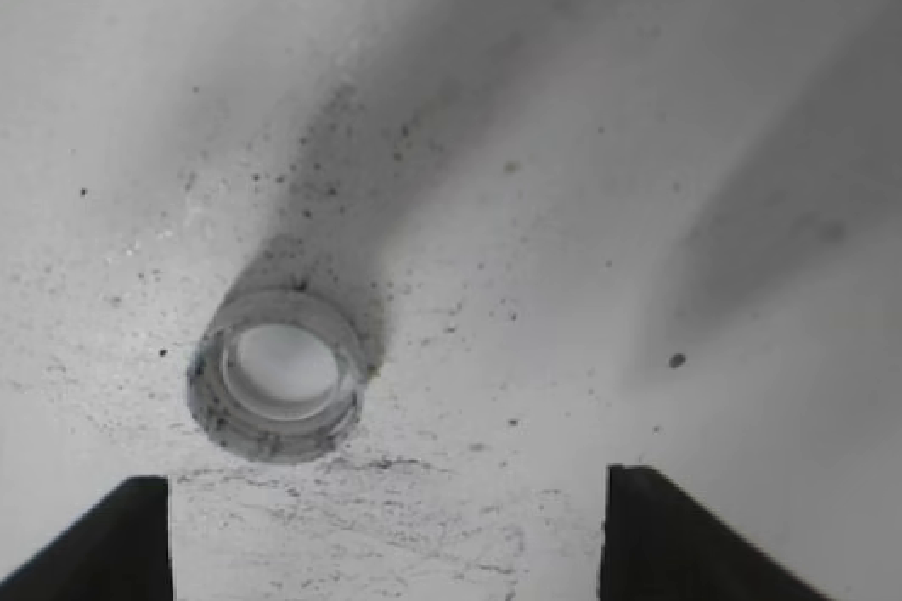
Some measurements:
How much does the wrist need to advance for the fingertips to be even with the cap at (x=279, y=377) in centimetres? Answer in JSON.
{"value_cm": 3.4}
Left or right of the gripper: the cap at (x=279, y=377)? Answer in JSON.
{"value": "left"}
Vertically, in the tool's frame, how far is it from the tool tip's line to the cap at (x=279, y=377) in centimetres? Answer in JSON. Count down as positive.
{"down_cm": -1.0}
